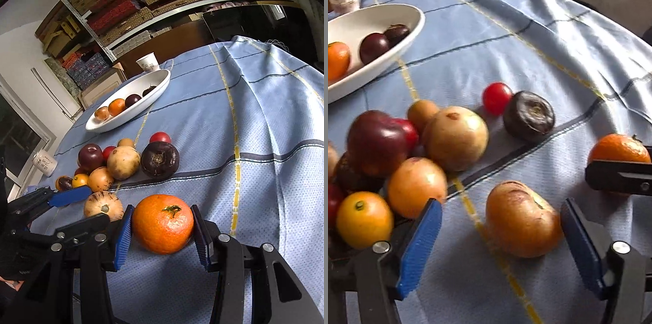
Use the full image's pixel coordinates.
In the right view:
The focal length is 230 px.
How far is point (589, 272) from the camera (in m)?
0.068
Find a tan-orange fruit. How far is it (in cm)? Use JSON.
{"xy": [523, 223], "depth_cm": 10.0}
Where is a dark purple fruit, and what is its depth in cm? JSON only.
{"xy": [528, 117], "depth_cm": 16.5}
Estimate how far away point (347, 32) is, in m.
0.286
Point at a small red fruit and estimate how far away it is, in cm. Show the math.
Pixel: (497, 97)
Endpoints: (487, 112), (504, 83)
Size in the image = √((504 - 487)² + (112 - 83)²) = 34 px
Actual size ≈ 2.9 cm
Depth = focal length · actual size / size in the image = 230 · 2.9 / 34 = 19.6 cm
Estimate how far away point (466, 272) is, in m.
0.117
